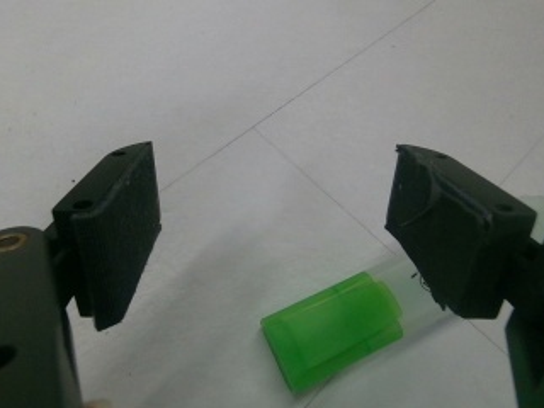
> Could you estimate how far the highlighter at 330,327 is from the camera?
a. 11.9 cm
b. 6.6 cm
a
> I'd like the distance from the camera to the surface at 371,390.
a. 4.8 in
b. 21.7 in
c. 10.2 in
a
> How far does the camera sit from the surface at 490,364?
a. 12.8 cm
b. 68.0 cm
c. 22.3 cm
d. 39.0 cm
a
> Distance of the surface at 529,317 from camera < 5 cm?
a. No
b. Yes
a
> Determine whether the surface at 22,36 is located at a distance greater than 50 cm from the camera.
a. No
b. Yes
a
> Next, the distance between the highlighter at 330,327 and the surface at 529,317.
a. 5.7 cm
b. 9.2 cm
a
